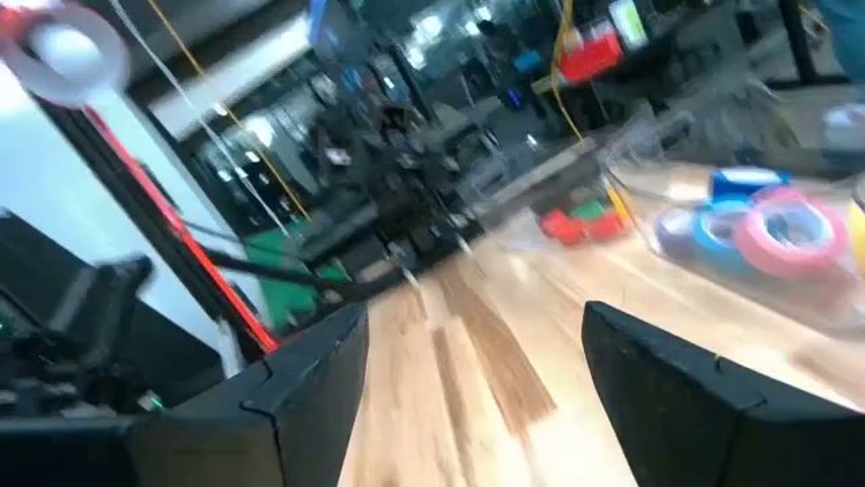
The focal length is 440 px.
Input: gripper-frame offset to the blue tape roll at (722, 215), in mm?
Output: 224 millimetres to the right; 50 millimetres down; 254 millimetres forward
